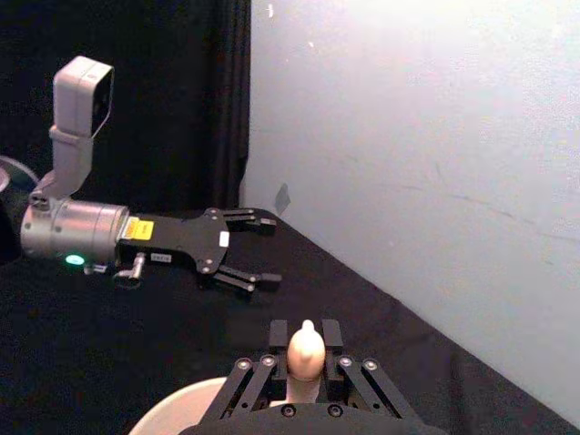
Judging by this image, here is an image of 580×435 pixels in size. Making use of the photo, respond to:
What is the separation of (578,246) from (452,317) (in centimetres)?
17.2

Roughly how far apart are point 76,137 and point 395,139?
413mm

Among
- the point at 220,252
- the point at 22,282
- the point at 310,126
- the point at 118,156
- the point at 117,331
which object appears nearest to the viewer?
the point at 220,252

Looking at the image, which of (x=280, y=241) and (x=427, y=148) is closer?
(x=427, y=148)

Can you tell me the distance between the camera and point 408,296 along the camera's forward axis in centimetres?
52.2

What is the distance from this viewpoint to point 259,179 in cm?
91.6

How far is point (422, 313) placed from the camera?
50.2 cm

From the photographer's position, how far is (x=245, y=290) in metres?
0.31

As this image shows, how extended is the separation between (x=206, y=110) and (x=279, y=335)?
0.88m

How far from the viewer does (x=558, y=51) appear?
34.2 centimetres

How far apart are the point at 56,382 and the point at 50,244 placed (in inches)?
5.23

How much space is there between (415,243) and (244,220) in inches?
10.21

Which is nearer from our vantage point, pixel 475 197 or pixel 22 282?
pixel 475 197

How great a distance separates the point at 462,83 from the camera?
1.398 feet

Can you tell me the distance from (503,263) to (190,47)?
2.686 ft

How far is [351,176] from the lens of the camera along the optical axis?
0.61m

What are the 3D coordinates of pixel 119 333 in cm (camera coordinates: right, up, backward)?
(-19.2, -13.1, -40.0)

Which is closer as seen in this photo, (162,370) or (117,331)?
(162,370)

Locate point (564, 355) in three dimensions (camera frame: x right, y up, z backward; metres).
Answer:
(0.274, -0.138, -0.356)

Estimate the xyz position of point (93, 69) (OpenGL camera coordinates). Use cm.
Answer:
(-13.0, 9.8, -23.4)

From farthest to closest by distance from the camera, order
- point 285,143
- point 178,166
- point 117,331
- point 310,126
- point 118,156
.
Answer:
point 178,166 → point 118,156 → point 285,143 → point 310,126 → point 117,331

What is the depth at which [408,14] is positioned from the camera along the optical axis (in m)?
0.49

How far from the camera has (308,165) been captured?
0.72 meters
